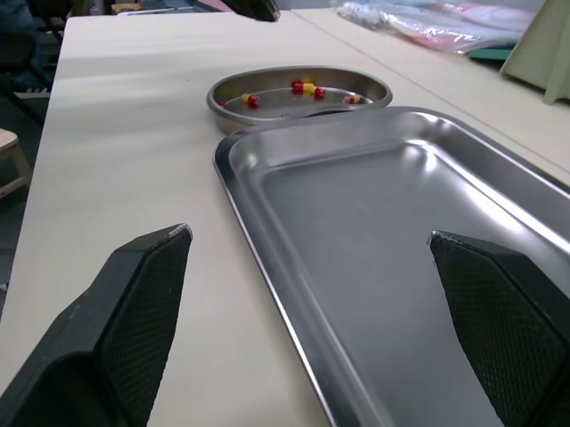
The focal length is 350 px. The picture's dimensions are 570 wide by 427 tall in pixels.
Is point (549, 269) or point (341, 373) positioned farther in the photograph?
point (549, 269)

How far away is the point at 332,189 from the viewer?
0.247 metres

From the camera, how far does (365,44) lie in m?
0.543

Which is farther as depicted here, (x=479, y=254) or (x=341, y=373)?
(x=341, y=373)

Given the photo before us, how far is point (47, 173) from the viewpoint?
251 mm

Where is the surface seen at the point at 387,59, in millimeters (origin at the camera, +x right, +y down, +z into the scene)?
(144, -220, 491)

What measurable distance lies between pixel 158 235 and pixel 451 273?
7.6 centimetres

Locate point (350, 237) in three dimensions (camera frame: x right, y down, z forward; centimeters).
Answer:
(3.9, 1.4, 21.1)

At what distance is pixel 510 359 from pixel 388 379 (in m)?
0.089

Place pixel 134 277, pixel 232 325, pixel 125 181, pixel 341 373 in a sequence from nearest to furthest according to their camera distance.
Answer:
1. pixel 134 277
2. pixel 341 373
3. pixel 232 325
4. pixel 125 181

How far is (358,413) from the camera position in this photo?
0.122 metres

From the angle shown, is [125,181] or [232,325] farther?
[125,181]

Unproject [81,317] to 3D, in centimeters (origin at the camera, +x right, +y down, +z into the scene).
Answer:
(-3.5, 1.8, 5.9)

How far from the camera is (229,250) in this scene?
20.0 cm

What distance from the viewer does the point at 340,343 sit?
0.156m

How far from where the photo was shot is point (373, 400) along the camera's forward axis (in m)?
0.139

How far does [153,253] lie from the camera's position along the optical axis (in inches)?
2.95

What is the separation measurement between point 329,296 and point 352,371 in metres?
0.040

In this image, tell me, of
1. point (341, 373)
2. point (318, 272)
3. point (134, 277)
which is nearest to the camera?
point (134, 277)

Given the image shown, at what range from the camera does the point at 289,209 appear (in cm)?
22.8

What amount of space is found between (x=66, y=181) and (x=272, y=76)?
0.730 ft

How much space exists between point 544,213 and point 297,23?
0.553 metres

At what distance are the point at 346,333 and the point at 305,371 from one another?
40 mm
